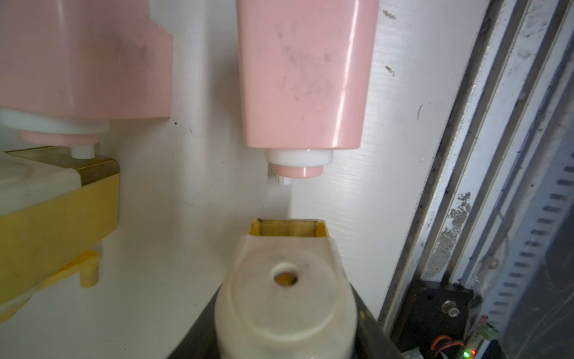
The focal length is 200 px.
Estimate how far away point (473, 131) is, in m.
0.162
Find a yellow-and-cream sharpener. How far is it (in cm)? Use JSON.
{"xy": [286, 295], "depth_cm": 6.5}
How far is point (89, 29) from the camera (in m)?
0.078
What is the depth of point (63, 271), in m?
0.136
